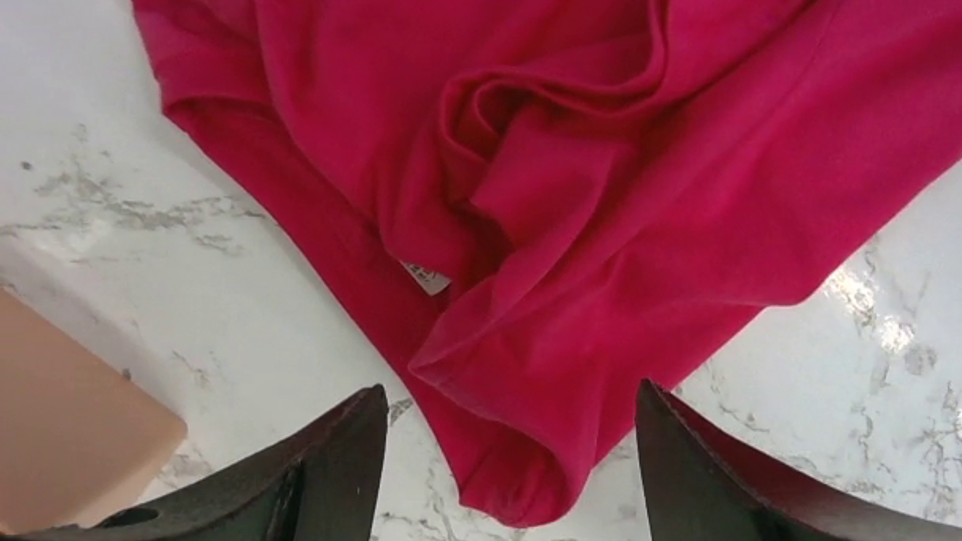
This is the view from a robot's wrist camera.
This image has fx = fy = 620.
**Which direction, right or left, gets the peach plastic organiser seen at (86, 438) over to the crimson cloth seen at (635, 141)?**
right

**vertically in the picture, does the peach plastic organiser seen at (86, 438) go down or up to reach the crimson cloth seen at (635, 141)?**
up

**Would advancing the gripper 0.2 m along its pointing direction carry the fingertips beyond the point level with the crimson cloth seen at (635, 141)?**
Yep.

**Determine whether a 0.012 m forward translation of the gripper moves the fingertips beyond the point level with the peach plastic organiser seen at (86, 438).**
Nope.

